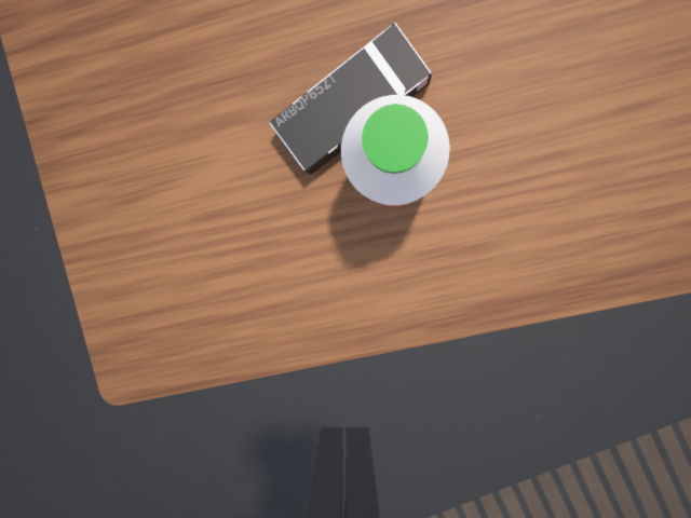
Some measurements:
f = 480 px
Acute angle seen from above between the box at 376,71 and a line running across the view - 36°
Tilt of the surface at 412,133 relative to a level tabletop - 0°
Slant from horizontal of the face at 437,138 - 62°
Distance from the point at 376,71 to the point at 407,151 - 144 millimeters
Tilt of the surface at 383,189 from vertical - 28°
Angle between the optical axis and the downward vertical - 8°
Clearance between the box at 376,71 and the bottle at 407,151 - 4 millimeters
